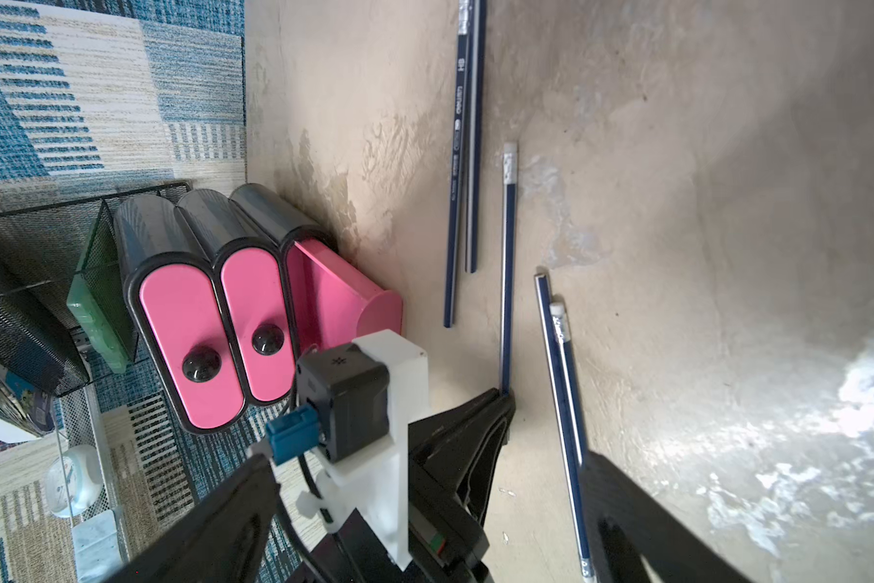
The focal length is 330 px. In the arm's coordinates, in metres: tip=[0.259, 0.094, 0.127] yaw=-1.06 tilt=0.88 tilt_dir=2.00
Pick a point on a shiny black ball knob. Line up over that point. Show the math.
Shiny black ball knob: pixel (202, 362)
Where the gripper would land: (608, 339)
Gap right in the picture ~ -0.274 m
Gap up in the picture ~ -0.093 m
Picture right, in the arm's axes = (cos(yaw), sin(yaw)) = (cos(-1.06), sin(-1.06)) = (0.489, -0.872)
Picture up, in the arm's axes = (-sin(yaw), cos(yaw)) = (0.872, 0.489)
Move = gap right * picture right + gap up * picture up = -0.274 * (0.489, -0.872) + (-0.093) * (0.872, 0.489) = (-0.215, 0.193) m
New position = tip + move = (0.259, 0.094) + (-0.215, 0.193) = (0.044, 0.287) m
Distance to move = sqrt((-0.215)**2 + 0.193**2) = 0.289 m
Already lined up (within 0.02 m)? 0.289 >= 0.02, so no
